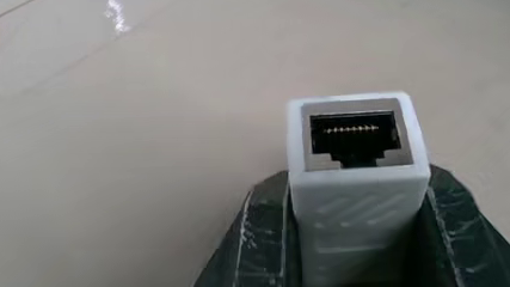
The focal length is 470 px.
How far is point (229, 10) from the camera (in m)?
0.150
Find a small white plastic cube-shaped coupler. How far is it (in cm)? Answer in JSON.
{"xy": [357, 181], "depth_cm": 6.9}
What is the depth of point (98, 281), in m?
0.092
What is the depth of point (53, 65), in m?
0.138
